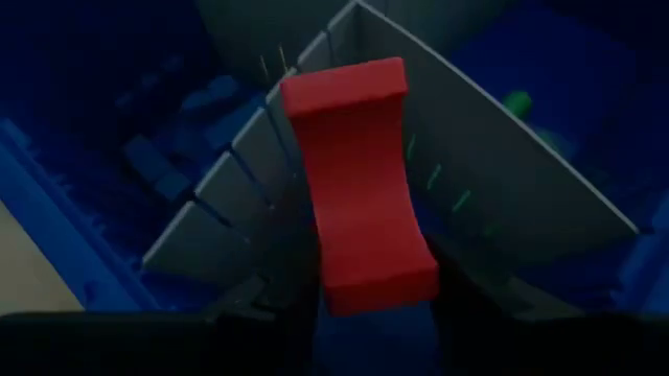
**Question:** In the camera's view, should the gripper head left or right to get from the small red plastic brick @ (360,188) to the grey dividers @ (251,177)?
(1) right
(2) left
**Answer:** 2

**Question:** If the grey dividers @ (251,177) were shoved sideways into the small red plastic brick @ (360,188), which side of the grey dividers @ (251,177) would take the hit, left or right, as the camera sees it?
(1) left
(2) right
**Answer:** 2

